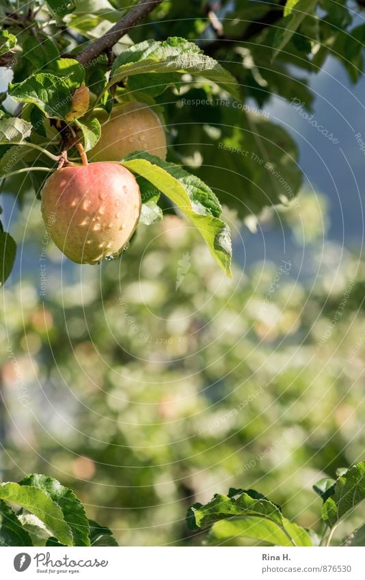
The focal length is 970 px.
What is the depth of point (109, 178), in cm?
67.0
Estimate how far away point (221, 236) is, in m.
0.67
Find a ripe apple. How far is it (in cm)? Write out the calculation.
Pixel: (91, 210)
Endpoints: (63, 252), (121, 165)
Span in the image = sqrt((121 - 63)^2 + (252 - 165)^2) = 105 px
True span ≈ 7.3 cm
Distance = focal length * true span / span in the image = 970 * 7.3 / 105 = 67.4 cm
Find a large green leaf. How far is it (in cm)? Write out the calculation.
Pixel: (171, 63)
Endpoints: (116, 58), (234, 77)
Span in the image = sqrt((234 - 116)^2 + (77 - 58)^2) = 120 px
True span ≈ 8.4 cm
Distance = focal length * true span / span in the image = 970 * 8.4 / 120 = 67.9 cm
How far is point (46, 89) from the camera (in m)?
0.67
